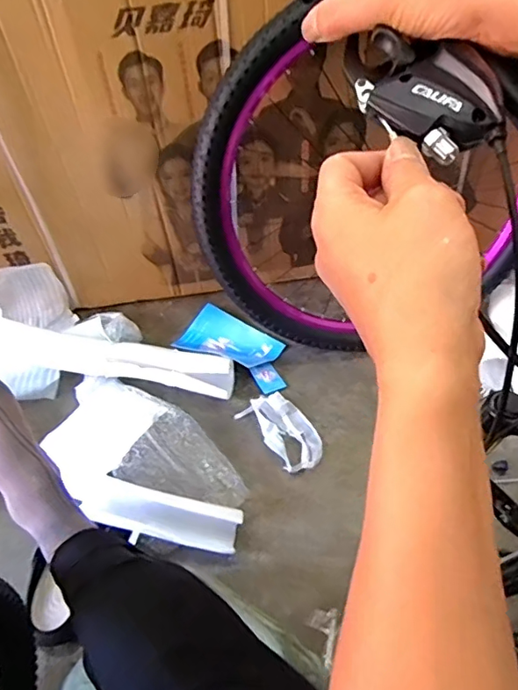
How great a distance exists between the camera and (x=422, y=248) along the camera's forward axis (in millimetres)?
229

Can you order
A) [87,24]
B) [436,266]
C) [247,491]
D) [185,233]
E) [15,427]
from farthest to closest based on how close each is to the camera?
[185,233] > [247,491] > [87,24] > [15,427] > [436,266]

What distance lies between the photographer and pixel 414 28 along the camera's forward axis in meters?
0.288

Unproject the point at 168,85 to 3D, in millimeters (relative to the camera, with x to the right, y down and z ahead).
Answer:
(-147, -420, 867)

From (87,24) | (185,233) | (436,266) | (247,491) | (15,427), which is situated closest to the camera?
(436,266)

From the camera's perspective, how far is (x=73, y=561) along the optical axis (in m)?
0.583

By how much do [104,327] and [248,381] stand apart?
343 millimetres

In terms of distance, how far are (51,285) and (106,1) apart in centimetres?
57.8

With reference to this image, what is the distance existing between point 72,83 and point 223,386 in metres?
0.576

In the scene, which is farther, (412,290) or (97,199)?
(97,199)

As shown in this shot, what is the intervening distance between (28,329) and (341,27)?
910mm

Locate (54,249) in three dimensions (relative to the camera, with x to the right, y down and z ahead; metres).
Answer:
(-0.423, -0.197, 1.108)

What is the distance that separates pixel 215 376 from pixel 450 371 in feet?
2.726

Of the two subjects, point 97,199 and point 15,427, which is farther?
point 97,199

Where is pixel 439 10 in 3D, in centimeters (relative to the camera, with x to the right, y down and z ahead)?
(9.3, -17.1, 27.4)

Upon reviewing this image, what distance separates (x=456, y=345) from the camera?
0.220 meters

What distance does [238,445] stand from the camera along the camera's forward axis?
3.289 feet

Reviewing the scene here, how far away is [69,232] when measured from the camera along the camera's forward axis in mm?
1077

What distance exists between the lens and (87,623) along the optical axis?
1.876 feet

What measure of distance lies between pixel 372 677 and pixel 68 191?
3.230ft

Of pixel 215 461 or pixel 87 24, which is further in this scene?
pixel 215 461

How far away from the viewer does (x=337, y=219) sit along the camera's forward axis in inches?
10.09

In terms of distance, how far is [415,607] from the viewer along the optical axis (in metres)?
0.201
